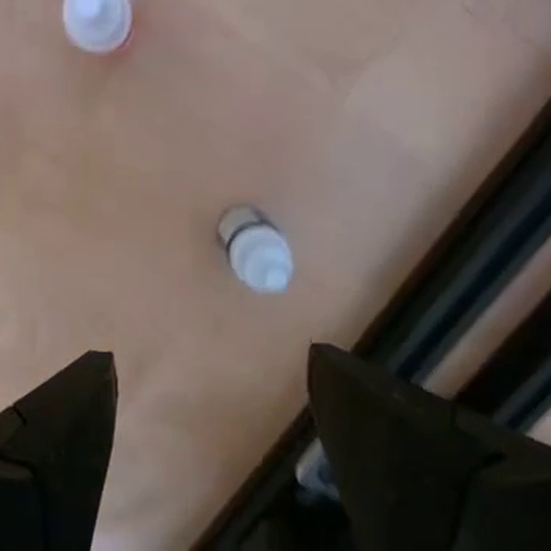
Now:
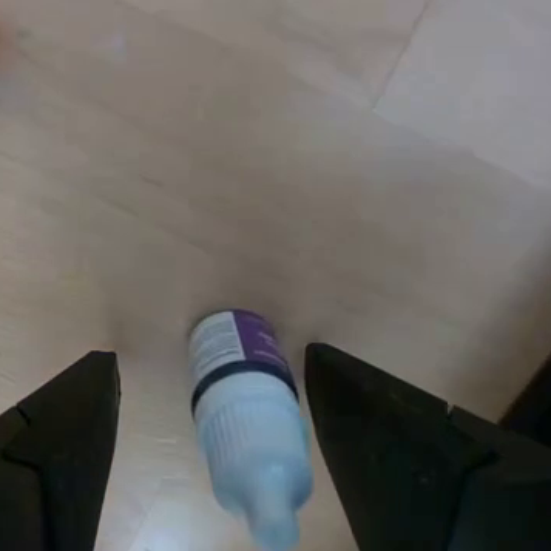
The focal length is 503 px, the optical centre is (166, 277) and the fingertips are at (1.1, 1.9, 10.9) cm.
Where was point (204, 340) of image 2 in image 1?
[236, 214]
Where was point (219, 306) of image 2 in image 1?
[242, 201]
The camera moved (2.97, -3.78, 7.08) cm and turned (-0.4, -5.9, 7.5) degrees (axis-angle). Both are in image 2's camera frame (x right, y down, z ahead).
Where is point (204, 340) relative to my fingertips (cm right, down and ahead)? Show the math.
Same point in image 1: (236, 214)
Lens distortion: small
Corrected for the turn = (236, 214) rotated by (0.4, 5.9, -7.5) degrees = (280, 197)
Disparity in y = 197 - 340 = -143 px
Pixels from centre = 197 - 277 = -80 px
Depth = (focal length * move down - pixels from centre * move ahead) / disparity = (503 * (-3.78) - (-80) * 7.08) / (-143) = (-1901.34 - (-566.4)) / (-143) = -1334.94 / (-143) = 9.3 cm
Right of the camera = (x - centre x) * depth / focal length = (204 - 166) * 9.3 / 503 = 0.7 cm
Down from the camera = (y - centre y) * depth / focal length = (340 - 277) * 9.3 / 503 = 1.2 cm
Offset = (right, down, depth) - fingertips = (0.7, 1.2, 9.3) - (1.1, 1.9, 10.9) = (-0.4, -0.7, -1.6) cm
Between the fingers? maybe
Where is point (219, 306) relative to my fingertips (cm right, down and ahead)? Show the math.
Same point in image 1: (242, 201)
Lens distortion: small
Corrected for the turn = (242, 201) rotated by (0.4, 5.9, -7.5) degrees = (285, 183)
Disparity in y = 183 - 306 = -123 px
Pixels from centre = 183 - 277 = -94 px
Depth = (focal length * move down - pixels from centre * move ahead) / disparity = (503 * (-3.78) - (-94) * 7.08) / (-123) = (-1901.34 - (-665.52)) / (-123) = -1235.82 / (-123) = 10.0 cm
Right of the camera = (x - centre x) * depth / focal length = (219 - 166) * 10.0 / 503 = 1.1 cm
Down from the camera = (y - centre y) * depth / focal length = (306 - 277) * 10.0 / 503 = 0.6 cm
Offset = (right, down, depth) - fingertips = (1.1, 0.6, 10.0) - (1.1, 1.9, 10.9) = (0.0, -1.3, -0.9) cm
Between the fingers? maybe
